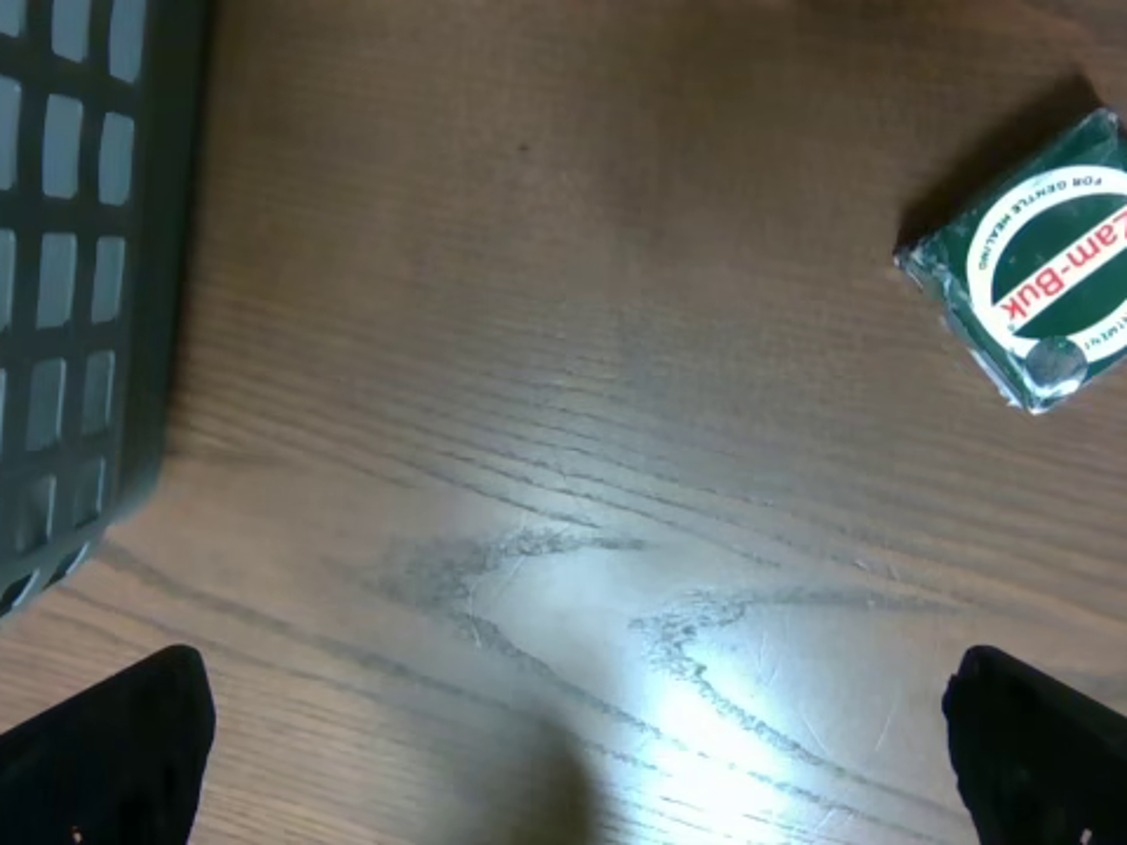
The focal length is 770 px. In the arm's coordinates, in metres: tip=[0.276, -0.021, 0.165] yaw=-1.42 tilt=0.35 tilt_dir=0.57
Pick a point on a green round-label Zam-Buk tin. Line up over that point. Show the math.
Green round-label Zam-Buk tin: pixel (1074, 261)
Going straight down, the gripper lands at: (642, 450)
Offset right in the image ≈ 0.123 m
Offset up in the image ≈ 0.064 m
Image right, in the arm's axes = (cos(yaw), sin(yaw)) = (cos(-1.42), sin(-1.42)) = (0.150, -0.989)
Image up, in the arm's axes = (-sin(yaw), cos(yaw)) = (0.989, 0.150)
Move = offset right * image right + offset up * image up = 0.123 * (0.150, -0.989) + 0.064 * (0.989, 0.150) = (0.082, -0.112) m
Goal = tip + move = (0.276, -0.021) + (0.082, -0.112) = (0.358, -0.133) m
Distance to move = sqrt(0.082^2 + (-0.112)^2) = 0.139 m
Lined up to begin with (within 0.02 m)? 0.139 >= 0.02, so no
